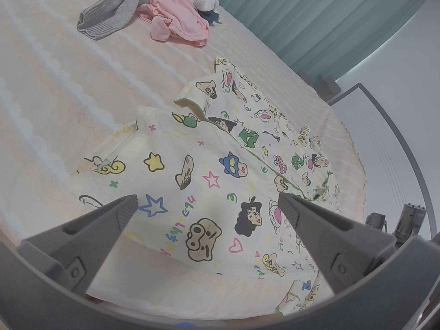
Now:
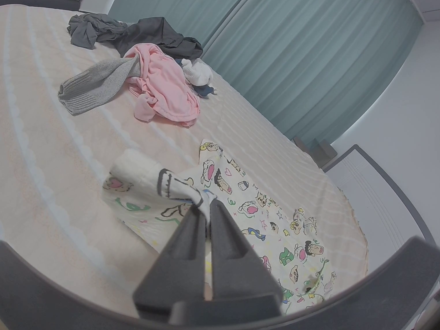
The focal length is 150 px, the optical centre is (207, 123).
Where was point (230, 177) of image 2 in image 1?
[244, 90]
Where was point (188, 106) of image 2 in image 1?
[199, 27]
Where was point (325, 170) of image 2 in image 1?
[328, 104]
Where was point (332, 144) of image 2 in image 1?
[336, 80]
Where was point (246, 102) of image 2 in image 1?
[250, 33]
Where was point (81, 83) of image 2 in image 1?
[98, 12]
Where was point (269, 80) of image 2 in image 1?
[274, 11]
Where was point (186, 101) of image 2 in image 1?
[197, 23]
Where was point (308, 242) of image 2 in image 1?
[314, 155]
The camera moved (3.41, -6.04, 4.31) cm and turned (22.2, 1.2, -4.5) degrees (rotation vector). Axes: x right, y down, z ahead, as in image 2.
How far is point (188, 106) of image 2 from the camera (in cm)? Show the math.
In image 1: (199, 27)
Lens distortion: too large to triangulate
Estimated depth ≈ 39.4 cm
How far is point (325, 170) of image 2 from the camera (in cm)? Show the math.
In image 1: (328, 104)
Lens distortion: too large to triangulate
Estimated depth ≈ 118.6 cm
